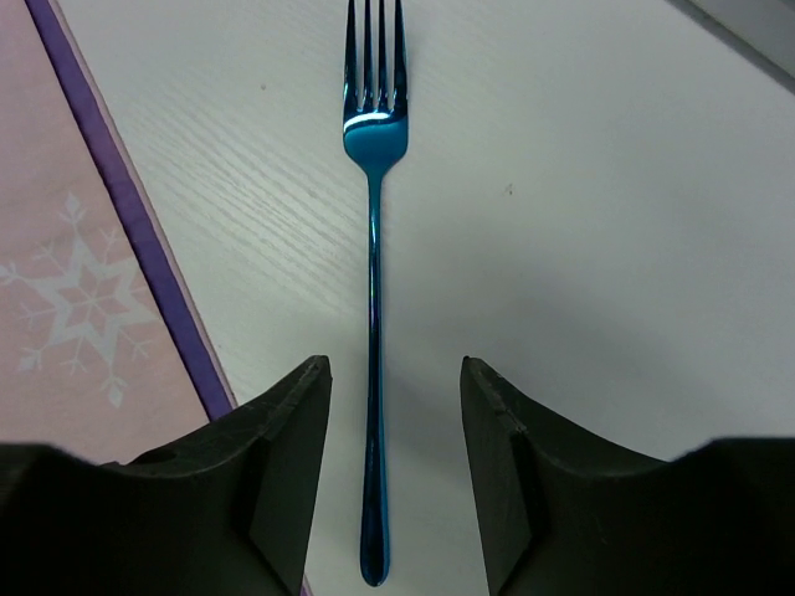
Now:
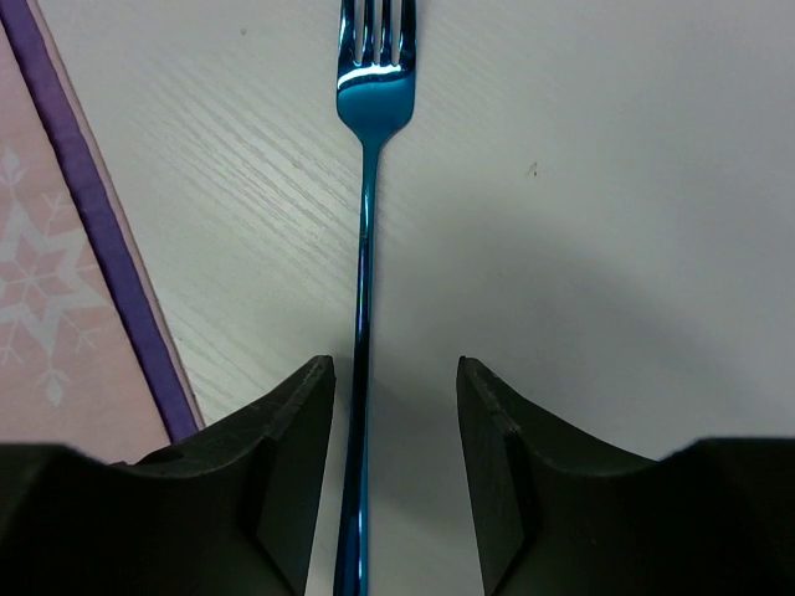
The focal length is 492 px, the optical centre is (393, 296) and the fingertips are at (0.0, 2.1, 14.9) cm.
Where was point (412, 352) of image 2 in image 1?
[417, 347]
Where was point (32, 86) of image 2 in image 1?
[88, 138]
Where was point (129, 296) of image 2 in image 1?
[175, 311]
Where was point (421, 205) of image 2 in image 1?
[419, 223]
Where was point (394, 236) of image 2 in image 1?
[397, 250]
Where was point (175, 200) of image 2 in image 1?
[211, 229]
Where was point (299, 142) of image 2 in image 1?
[314, 175]
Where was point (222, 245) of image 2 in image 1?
[253, 264]
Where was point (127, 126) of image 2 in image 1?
[168, 168]
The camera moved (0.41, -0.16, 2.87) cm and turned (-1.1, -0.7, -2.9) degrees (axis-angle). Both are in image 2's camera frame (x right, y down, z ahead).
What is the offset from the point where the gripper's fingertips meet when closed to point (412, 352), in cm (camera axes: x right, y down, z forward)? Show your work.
In image 1: (417, 347)
Lens distortion: small
With the camera's turn undone = (417, 347) rotated by (1.1, 0.7, 2.9) degrees = (421, 339)
Parallax in y = 339 − 352 = -13 px
Pixels from centre = 339 − 296 = 43 px
Depth = (focal length × move down − pixels from centre × move ahead) ÷ parallax = (492 × (-0.16) − 43 × 2.87) ÷ (-13) = (-78.72 − 123.41) ÷ (-13) = -202.13 ÷ (-13) = 15.5 cm
Right of the camera = (x − centre x) × depth ÷ focal length = (412 − 393) × 15.5 ÷ 492 = 0.6 cm
Down from the camera = (y − centre y) × depth ÷ focal length = (352 − 296) × 15.5 ÷ 492 = 1.8 cm
From the fingertips = (right, down, depth) − fingertips = (0.6, 1.8, 15.5) − (0.0, 2.1, 14.9) = (0.6, -0.3, 0.6) cm
Would closing now pinch that exact spot? maybe
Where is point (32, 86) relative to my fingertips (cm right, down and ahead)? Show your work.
In image 1: (88, 138)
Lens distortion: small
With the camera's turn undone = (88, 138) rotated by (1.1, 0.7, 2.9) degrees = (103, 114)
Parallax in x = 103 − 32 = 71 px
Pixels from centre = 103 − 393 = -290 px
Depth = (focal length × move right − pixels from centre × move ahead) ÷ parallax = (492 × 0.41 − (-290) × 2.87) ÷ 71 = (201.72 − (-832.3)) ÷ 71 = 1034.02 ÷ 71 = 14.6 cm
Right of the camera ≈ -10.9 cm
Down from the camera ≈ -6.3 cm
From the fingertips = (right, down, depth) − fingertips = (-10.9, -6.3, 14.6) − (0.0, 2.1, 14.9) = (-10.9, -8.4, -0.3) cm
Would closing now pinch that exact spot? no
